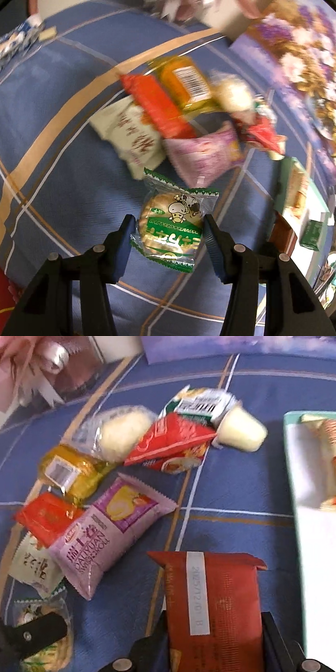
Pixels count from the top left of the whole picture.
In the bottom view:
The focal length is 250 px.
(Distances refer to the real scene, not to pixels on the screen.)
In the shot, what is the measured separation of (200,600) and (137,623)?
100mm

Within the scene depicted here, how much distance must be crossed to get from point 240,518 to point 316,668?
0.141 metres

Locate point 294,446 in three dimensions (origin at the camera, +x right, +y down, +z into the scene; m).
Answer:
(0.110, -0.056, 0.203)

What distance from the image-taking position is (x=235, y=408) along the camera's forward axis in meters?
0.212

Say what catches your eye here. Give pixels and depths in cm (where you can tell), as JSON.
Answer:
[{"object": "purple packet", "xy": [110, 533], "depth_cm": 18.9}, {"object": "dark red snack packet", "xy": [215, 623], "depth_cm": 9.2}, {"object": "pink bouquet", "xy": [32, 339]}, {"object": "yellow packet", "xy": [69, 471], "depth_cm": 24.0}, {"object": "orange packet", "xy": [48, 517], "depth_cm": 25.0}, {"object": "red triangular packet", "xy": [172, 442], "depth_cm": 19.6}]

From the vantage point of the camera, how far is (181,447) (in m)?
0.193

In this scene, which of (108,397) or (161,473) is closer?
(161,473)

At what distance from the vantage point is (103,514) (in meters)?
0.196

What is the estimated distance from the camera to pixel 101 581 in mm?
206

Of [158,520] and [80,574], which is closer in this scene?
[80,574]

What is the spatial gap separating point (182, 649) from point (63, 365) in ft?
1.354

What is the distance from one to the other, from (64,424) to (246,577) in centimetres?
40.6

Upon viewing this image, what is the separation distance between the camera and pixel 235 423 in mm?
208

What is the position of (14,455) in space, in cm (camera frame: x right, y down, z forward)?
(-30.4, -10.8, 42.8)

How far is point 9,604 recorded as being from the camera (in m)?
0.237

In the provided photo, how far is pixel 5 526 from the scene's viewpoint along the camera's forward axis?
0.313m

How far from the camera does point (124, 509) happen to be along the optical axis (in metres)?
0.197

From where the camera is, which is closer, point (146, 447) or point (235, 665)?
point (235, 665)
